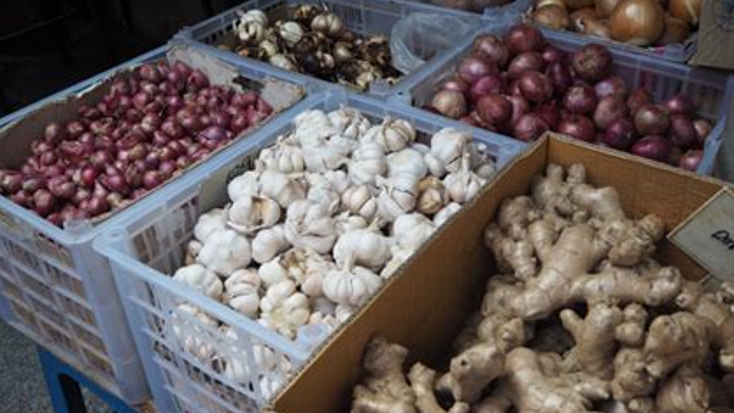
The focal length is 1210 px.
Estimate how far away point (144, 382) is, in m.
1.645
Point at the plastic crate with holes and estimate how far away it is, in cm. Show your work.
Location: (223, 338)
Opposite edges: (160, 408), (349, 93)
Size in the image = sqrt((349 - 160)**2 + (408 - 93)**2) = 367 px
Physical size ~ 46.2 cm
Depth = focal length * physical size / size in the image = 1210 * 46.2 / 367 = 152.3 cm
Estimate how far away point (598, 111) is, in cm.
190.0
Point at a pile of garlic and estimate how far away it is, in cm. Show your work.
Location: (324, 226)
Opposite edges: (181, 338), (451, 128)
Size in the image = sqrt((451 - 181)**2 + (338 - 128)**2) = 342 px
Physical size ~ 46.0 cm
Depth = focal length * physical size / size in the image = 1210 * 46.0 / 342 = 162.7 cm
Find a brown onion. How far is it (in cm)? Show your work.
Location: (638, 20)
Opposite edges: (612, 27), (664, 13)
Size in the image = sqrt((664 - 612)**2 + (27 - 13)**2) = 54 px
Physical size ~ 9.3 cm
Depth = focal length * physical size / size in the image = 1210 * 9.3 / 54 = 208.4 cm
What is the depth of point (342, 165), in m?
1.723
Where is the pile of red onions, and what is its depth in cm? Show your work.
Location: (568, 98)
Opposite edges: (456, 70), (708, 133)
Size in the image = sqrt((708 - 456)**2 + (133 - 70)**2) = 260 px
Physical size ~ 41.2 cm
Depth = focal length * physical size / size in the image = 1210 * 41.2 / 260 = 191.7 cm
